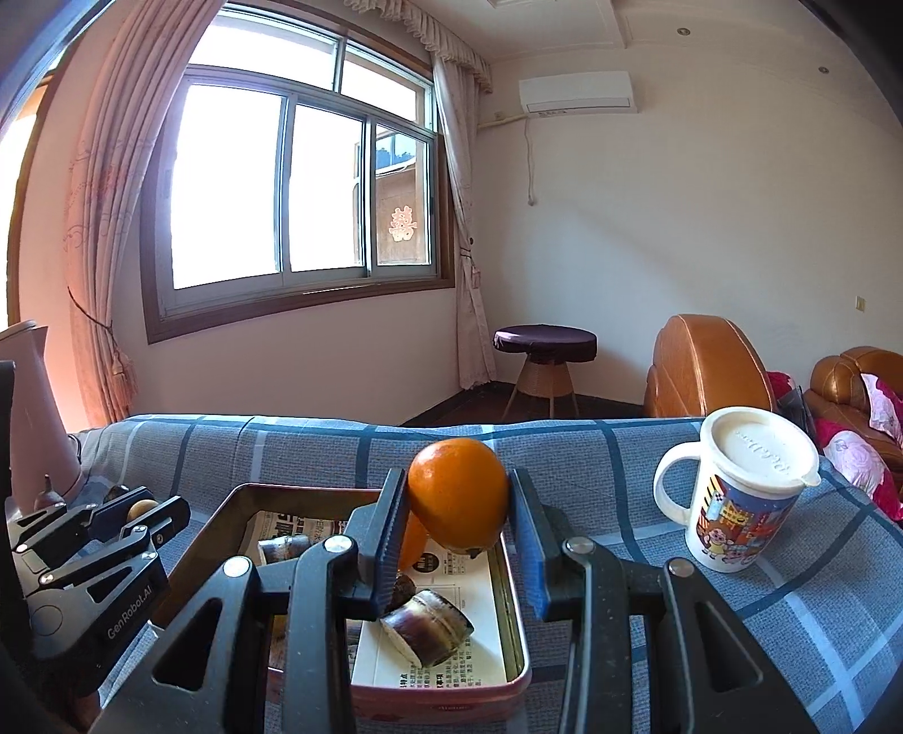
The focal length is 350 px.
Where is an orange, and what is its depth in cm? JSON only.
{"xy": [457, 494], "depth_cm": 10.3}
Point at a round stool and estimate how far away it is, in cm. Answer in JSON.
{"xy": [545, 350], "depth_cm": 181.2}
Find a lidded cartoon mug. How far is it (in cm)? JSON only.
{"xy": [742, 488], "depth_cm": 14.7}
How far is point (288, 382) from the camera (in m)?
1.32
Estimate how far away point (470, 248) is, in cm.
220.8
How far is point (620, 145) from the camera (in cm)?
169.3
